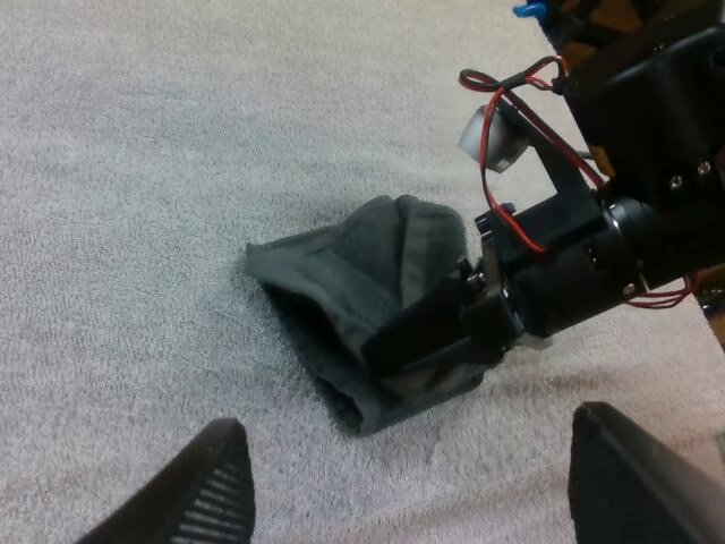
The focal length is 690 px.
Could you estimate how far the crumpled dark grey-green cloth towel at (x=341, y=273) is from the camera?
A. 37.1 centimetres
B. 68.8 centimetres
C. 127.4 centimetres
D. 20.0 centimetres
A.
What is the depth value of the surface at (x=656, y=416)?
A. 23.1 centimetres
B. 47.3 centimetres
B.
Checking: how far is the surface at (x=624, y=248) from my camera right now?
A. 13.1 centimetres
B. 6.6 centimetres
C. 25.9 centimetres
C.
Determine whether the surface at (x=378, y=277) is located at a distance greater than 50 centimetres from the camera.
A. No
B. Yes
A.
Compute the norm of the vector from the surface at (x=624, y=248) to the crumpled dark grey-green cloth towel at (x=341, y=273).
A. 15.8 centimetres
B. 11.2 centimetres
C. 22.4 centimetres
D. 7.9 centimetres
A.
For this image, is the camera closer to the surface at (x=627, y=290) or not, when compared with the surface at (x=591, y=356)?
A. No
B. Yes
B.
